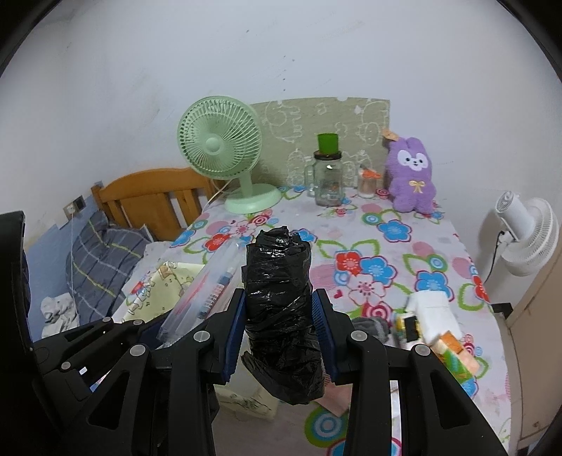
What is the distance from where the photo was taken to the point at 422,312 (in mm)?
238

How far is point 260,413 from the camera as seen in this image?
149mm

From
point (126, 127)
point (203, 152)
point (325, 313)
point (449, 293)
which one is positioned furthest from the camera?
point (126, 127)

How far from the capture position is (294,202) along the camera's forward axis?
59.3 centimetres

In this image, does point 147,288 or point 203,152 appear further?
point 203,152

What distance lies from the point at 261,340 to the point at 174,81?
82.1 cm

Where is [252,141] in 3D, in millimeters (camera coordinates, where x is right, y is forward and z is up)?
(-59, 437, 218)

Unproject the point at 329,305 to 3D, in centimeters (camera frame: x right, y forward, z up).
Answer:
(2.4, 10.0, -3.2)

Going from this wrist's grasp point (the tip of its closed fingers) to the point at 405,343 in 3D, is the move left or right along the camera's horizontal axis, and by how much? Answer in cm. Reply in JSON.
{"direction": "right", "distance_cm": 14.0}

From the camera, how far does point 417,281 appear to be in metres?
0.312

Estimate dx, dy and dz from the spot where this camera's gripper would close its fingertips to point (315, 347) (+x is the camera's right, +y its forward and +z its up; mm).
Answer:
(19, -22, -23)

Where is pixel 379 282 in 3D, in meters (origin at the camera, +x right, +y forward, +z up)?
(0.167, 0.328, -0.070)

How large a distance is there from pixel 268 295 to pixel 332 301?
0.765 feet

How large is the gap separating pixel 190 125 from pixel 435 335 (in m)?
0.597

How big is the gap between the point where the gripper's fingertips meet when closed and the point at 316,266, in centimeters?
26.1

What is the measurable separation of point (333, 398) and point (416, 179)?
1.659 ft

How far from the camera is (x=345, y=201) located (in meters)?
0.565

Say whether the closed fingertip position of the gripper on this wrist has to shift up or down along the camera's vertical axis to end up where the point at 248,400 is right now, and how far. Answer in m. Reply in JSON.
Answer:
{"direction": "down", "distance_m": 0.087}

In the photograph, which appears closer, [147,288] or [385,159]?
[147,288]

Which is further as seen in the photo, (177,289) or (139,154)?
(139,154)

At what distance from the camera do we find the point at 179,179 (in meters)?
0.739

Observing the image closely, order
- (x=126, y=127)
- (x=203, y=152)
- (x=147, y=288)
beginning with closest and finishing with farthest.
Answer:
(x=147, y=288)
(x=203, y=152)
(x=126, y=127)

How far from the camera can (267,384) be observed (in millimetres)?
106

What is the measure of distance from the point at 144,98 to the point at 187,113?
0.450 meters

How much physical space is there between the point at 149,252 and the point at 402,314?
30.62 inches

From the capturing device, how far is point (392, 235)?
0.421 meters

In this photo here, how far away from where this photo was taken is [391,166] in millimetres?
492
